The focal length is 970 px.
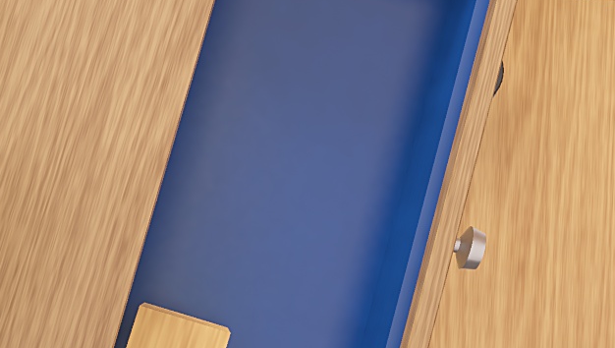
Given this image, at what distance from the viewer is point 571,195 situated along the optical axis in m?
1.068

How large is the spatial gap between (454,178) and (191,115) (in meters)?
0.187

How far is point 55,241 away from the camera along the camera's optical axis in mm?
513

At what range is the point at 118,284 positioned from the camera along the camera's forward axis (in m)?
0.515

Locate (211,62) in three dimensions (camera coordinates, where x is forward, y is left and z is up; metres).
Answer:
(0.651, 0.064, 0.075)

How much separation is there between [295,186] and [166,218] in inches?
3.46

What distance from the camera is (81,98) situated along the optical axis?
1.713 ft

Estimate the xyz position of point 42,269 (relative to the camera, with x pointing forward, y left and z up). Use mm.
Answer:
(511, 140, -51)

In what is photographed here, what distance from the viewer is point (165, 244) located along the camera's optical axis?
0.635 metres

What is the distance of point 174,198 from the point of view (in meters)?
0.639

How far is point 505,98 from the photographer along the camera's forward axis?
3.510 ft

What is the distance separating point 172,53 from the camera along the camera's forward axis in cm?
53.0

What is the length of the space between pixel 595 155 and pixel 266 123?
54.6 cm

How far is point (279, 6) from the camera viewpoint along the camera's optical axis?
25.98 inches

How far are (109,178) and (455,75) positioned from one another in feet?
0.712

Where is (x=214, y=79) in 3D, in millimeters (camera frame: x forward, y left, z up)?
(650, 62, 63)
